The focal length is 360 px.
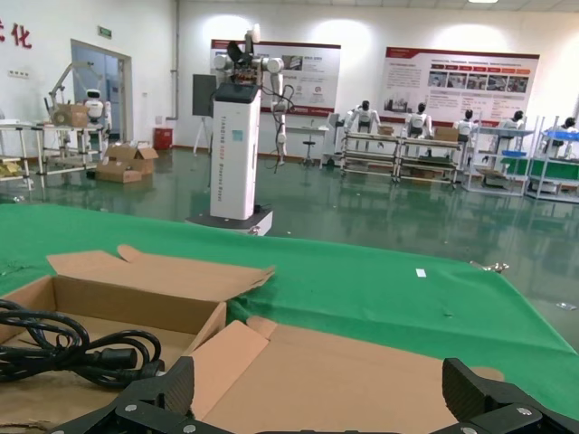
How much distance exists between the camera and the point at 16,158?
13.043 ft

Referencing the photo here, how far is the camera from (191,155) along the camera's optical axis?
6.75 metres

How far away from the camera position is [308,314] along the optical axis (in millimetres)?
525

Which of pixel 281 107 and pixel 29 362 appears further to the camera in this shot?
pixel 281 107

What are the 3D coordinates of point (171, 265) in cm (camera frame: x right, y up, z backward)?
(-22.1, -8.5, -65.1)

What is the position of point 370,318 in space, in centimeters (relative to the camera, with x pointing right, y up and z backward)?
(11.7, -14.8, -52.6)

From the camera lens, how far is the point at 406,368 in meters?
0.41

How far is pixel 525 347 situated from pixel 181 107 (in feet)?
23.50

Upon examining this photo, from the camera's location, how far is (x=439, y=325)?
514 millimetres

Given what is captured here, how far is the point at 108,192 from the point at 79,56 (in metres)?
2.58

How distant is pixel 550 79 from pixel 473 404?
279.62 inches

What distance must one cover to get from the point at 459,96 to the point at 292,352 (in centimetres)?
649.4

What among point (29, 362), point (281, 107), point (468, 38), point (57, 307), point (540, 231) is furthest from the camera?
point (468, 38)

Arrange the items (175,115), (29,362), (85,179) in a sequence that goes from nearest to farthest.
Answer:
(29,362), (85,179), (175,115)

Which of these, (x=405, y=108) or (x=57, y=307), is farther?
(x=405, y=108)

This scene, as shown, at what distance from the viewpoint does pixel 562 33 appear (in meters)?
5.40

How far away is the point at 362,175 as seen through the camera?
19.578 feet

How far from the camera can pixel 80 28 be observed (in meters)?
5.04

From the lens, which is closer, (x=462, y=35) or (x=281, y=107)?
(x=281, y=107)

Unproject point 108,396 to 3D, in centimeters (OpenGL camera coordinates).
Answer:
(-18.6, -18.0, -35.6)

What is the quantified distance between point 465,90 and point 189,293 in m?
6.53

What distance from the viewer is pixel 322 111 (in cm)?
631.7

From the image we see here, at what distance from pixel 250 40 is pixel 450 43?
4561 mm
